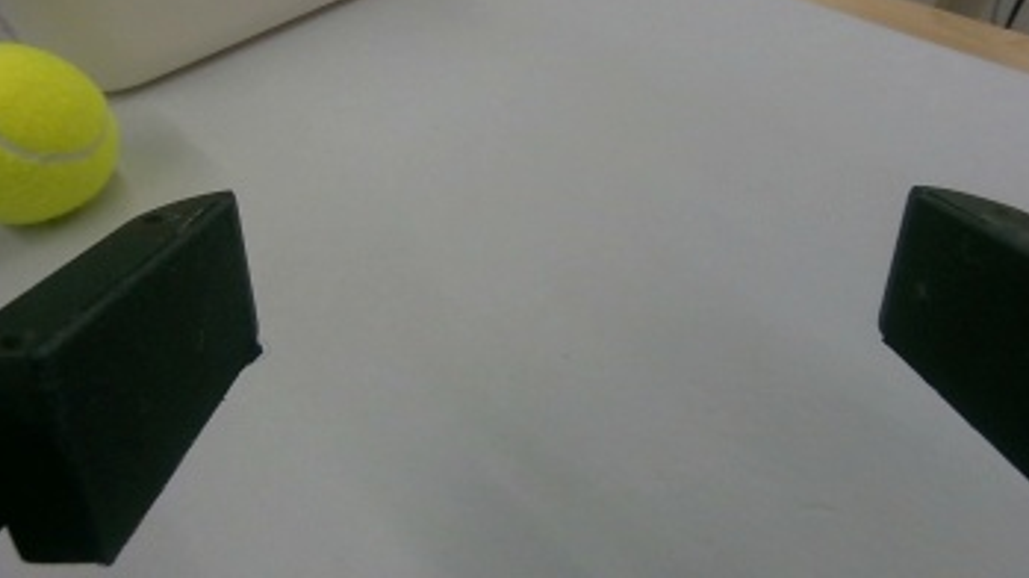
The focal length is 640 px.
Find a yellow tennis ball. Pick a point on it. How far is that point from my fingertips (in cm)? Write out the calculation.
Where the fingertips would meet: pixel (571, 261), depth ≈ 11.2 cm
Yellow tennis ball: pixel (7, 128), depth ≈ 21.5 cm
Forward = object depth - fingertip depth = 21.5 - 11.2 = 10.3 cm
Right of the fingertips ≈ -18.3 cm
Down from the fingertips ≈ -3.9 cm
Straight-line distance = sqrt(forward^2 + right^2 + down^2) = sqrt(10.3^2 + (-18.3)^2 + (-3.9)^2) = 21.4 cm
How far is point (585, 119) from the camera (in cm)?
30.6
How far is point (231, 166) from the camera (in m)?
0.28
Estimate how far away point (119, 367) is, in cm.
6.3
